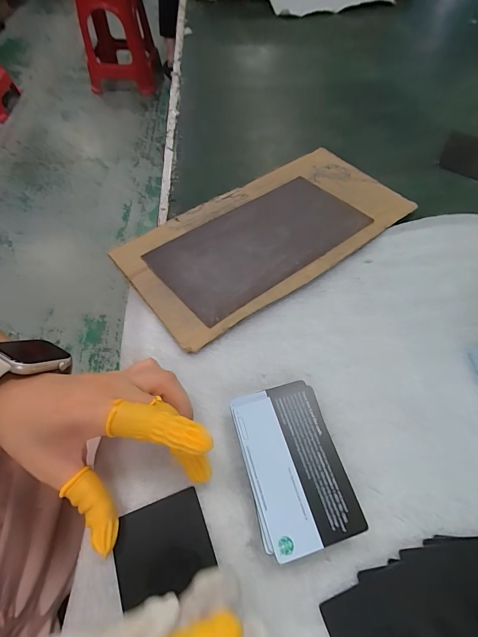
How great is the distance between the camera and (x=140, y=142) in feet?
5.349

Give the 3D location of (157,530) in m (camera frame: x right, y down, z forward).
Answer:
(-0.049, 0.127, 0.191)

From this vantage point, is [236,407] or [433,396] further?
[433,396]

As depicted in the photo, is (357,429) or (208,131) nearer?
(357,429)

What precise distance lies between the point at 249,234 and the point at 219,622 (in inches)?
10.49

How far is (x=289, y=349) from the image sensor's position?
25.3 cm

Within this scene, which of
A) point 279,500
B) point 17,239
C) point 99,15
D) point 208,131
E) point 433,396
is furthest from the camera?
point 99,15

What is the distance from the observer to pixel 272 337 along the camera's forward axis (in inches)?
10.14

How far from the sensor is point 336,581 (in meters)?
0.178

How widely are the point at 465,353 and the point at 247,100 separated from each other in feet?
1.345

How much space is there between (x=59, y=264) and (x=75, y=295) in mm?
141

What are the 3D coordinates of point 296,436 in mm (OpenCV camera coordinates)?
(36, 74, 200)

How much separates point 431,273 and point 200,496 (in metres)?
0.260

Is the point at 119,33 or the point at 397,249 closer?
the point at 397,249

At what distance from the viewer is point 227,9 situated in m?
0.591

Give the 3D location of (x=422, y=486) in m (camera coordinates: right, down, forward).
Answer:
(0.116, 0.107, 0.203)

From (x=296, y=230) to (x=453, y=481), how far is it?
0.754ft

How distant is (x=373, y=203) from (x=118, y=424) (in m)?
0.305

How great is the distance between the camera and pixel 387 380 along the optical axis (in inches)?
9.64

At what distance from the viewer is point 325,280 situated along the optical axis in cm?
28.3

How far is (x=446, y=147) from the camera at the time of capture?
38.5 cm

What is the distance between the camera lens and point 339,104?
0.445 metres

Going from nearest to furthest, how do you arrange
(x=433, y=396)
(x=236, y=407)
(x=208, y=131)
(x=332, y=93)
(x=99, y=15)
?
(x=236, y=407) → (x=433, y=396) → (x=208, y=131) → (x=332, y=93) → (x=99, y=15)
